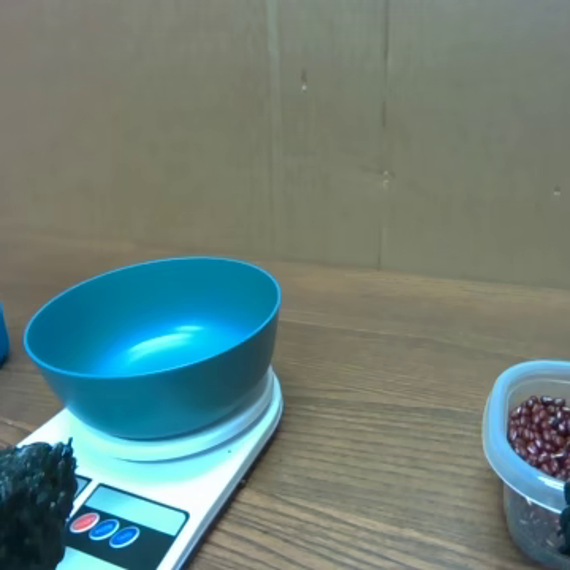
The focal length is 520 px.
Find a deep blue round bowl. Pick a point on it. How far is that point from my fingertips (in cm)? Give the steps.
Where the fingertips would meet: pixel (327, 471), depth ~ 9.5 cm
Deep blue round bowl: pixel (151, 341), depth ~ 42.0 cm
Forward = object depth - fingertip depth = 42.0 - 9.5 = 32.5 cm
Right of the fingertips ~ -14.5 cm
Down from the fingertips ~ 1.3 cm
Total distance = sqrt(forward**2 + right**2 + down**2) = sqrt(32.5**2 + (-14.5)**2 + 1.3**2) = 35.6 cm
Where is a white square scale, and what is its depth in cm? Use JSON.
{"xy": [154, 490], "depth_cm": 30.8}
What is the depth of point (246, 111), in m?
0.646
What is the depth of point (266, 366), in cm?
34.9
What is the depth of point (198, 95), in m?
0.660
